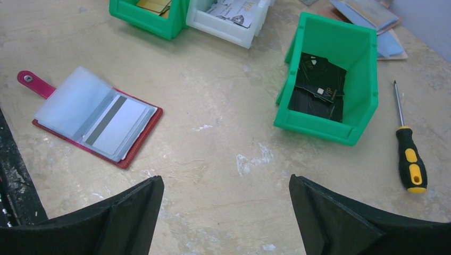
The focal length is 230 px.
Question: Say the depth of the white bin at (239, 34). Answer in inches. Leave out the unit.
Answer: 15.1

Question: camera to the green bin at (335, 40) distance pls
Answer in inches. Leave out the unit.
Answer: 14.7

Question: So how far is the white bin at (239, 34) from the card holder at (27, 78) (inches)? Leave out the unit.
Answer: 12.8

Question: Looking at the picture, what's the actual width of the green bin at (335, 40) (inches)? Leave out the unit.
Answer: 4.8

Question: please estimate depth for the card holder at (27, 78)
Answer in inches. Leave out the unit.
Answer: 13.0

